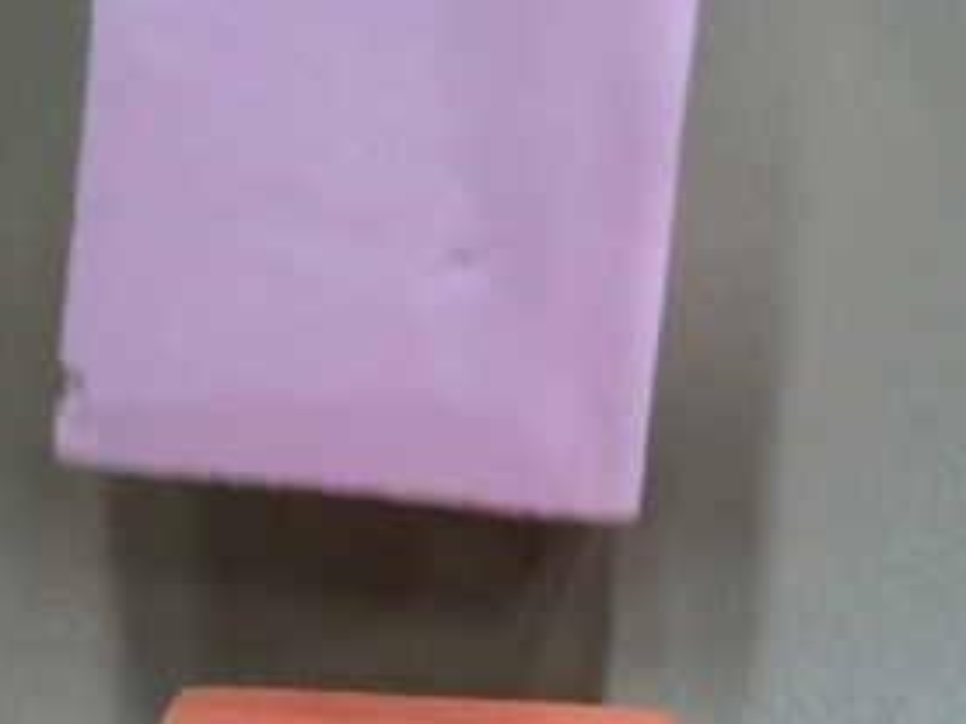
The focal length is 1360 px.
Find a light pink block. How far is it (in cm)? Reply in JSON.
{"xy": [376, 162], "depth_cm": 13.2}
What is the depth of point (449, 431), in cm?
13.4
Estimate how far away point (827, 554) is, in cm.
19.2
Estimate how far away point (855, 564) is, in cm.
19.2
